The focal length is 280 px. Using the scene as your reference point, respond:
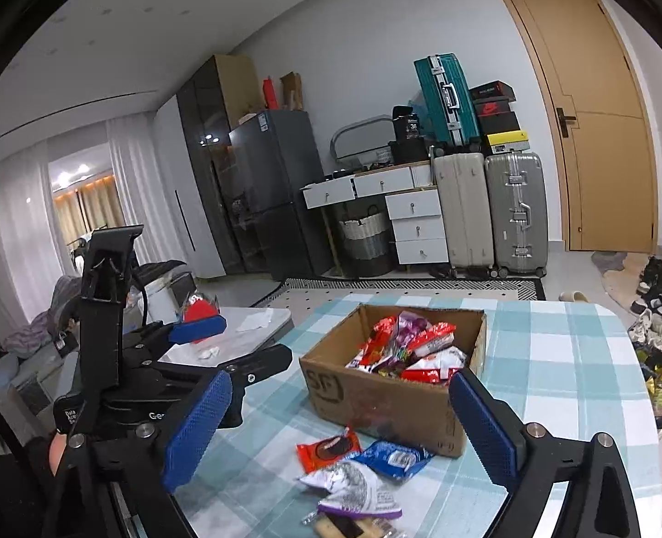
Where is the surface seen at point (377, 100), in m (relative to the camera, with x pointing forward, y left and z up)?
(2.258, -0.420, 1.578)

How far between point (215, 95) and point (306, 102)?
1078mm

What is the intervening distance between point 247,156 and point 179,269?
1331mm

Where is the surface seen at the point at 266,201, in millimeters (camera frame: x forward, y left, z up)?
(2683, 639, 677)

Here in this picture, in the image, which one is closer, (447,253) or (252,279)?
(447,253)

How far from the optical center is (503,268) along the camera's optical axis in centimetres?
174.9

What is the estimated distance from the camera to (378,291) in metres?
2.068

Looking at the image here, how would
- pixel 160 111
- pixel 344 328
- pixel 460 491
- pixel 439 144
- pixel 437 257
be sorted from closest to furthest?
pixel 460 491
pixel 344 328
pixel 439 144
pixel 437 257
pixel 160 111

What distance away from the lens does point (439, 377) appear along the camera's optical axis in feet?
1.039

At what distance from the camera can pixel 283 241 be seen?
2751 mm

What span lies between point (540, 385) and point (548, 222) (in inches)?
90.52

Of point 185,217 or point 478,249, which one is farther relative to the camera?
point 185,217

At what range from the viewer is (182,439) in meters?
0.067

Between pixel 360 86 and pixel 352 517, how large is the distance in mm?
2908

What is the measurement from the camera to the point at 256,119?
2358 millimetres

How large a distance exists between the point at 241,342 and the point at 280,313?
20.4 centimetres

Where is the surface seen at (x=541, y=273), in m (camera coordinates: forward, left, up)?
(1.584, -1.486, 0.008)

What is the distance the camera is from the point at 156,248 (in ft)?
11.286

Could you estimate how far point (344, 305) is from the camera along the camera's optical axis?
0.671 meters

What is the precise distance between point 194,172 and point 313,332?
3.418 metres

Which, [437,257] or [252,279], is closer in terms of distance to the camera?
[437,257]

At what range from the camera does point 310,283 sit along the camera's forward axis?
2.665 m

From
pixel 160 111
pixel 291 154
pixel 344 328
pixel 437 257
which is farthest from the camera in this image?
pixel 160 111
